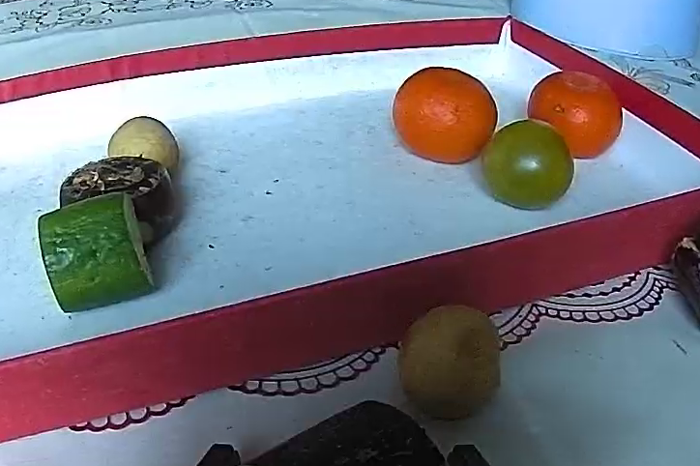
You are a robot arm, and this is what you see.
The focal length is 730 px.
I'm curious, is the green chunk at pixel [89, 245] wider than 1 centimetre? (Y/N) Y
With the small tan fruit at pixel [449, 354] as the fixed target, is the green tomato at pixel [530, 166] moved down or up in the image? down
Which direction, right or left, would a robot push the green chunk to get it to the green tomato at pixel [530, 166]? right
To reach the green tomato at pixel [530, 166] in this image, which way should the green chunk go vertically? up
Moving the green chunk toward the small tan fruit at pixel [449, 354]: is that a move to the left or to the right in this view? right
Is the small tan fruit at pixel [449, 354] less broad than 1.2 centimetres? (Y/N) N
